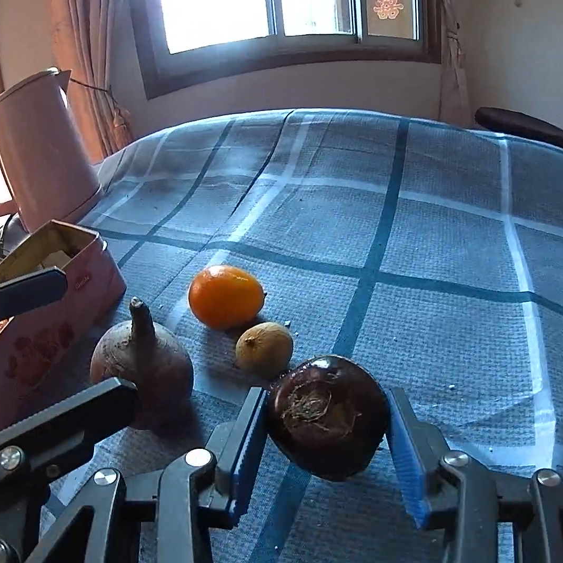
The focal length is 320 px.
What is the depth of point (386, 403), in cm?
10.7
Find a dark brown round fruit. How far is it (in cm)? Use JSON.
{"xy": [327, 415], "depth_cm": 10.0}
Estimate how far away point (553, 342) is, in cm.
14.9
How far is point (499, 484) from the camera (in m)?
0.065
